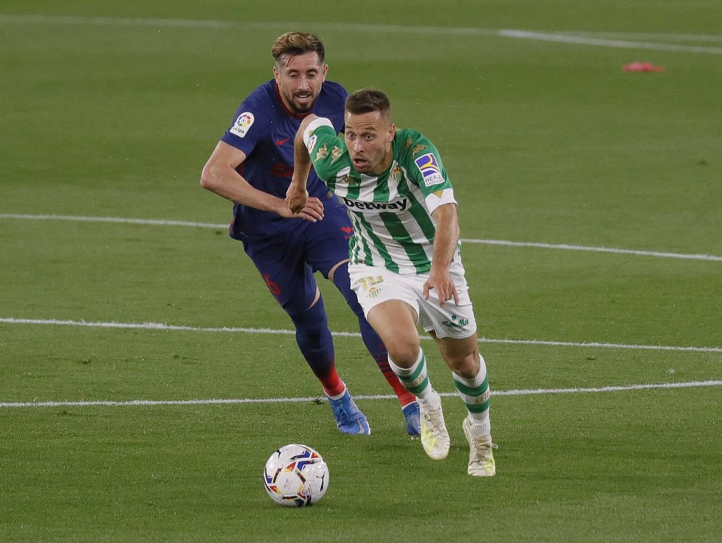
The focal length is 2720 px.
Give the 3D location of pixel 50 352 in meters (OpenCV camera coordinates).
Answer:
(-2.19, 0.57, 19.17)

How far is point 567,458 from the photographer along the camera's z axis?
14.3 m

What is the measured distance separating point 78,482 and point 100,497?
519mm

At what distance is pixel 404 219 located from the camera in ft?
46.5

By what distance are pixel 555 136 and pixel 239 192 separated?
2798 centimetres

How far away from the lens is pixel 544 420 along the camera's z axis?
15.9 metres

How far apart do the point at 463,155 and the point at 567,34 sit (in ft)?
103

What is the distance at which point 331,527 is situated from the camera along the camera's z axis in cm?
1216

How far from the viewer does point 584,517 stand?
12.3 m

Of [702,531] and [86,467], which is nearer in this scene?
[702,531]

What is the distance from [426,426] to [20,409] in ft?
9.88

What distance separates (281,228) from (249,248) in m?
0.47

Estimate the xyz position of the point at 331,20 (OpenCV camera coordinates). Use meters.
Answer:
(-0.82, -6.86, 74.56)

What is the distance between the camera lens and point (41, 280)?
79.7 feet

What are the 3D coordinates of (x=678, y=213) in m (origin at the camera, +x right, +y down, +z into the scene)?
(3.59, -0.65, 30.84)

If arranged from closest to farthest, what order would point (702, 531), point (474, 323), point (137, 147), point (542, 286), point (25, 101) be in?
point (702, 531), point (474, 323), point (542, 286), point (137, 147), point (25, 101)

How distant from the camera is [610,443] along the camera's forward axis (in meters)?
14.8

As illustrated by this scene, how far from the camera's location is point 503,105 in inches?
1959

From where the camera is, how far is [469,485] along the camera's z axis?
13430 millimetres

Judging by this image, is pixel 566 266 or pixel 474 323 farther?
pixel 566 266

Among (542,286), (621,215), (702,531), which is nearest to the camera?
(702,531)

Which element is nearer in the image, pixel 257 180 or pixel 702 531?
pixel 702 531

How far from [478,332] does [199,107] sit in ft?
96.9
